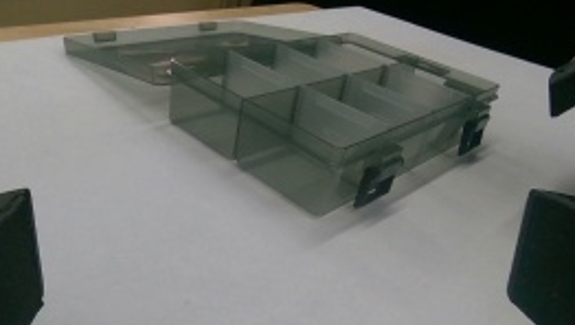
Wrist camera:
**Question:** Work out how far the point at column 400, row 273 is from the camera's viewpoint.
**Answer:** Approximately 22.2 centimetres

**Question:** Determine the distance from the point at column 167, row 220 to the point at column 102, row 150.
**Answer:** Approximately 7.3 centimetres

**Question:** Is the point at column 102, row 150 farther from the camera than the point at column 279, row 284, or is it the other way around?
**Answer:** The point at column 102, row 150

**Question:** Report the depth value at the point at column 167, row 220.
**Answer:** Approximately 21.9 centimetres

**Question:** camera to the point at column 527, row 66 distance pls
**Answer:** Approximately 60.3 centimetres

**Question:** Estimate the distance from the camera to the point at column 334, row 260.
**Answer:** Approximately 22.0 centimetres

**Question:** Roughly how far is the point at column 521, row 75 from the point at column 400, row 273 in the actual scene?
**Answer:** Approximately 41.9 centimetres

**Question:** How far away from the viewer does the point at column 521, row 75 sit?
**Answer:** Approximately 56.1 centimetres

